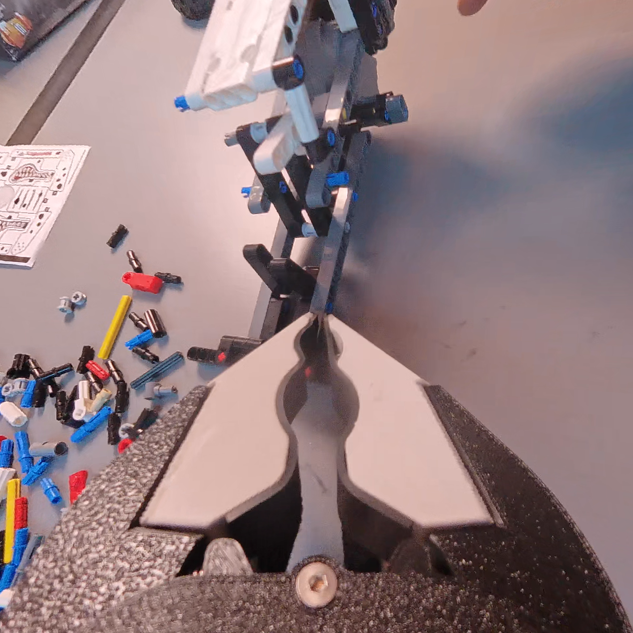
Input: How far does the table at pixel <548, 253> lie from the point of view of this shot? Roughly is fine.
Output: 0.17 metres
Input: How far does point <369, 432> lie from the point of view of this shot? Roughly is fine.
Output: 0.08 metres
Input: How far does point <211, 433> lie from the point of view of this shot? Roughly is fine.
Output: 0.08 metres
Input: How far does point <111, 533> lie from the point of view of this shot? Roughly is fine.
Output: 0.06 metres
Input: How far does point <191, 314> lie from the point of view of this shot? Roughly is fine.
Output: 0.21 metres
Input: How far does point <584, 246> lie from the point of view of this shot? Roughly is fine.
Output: 0.17 metres
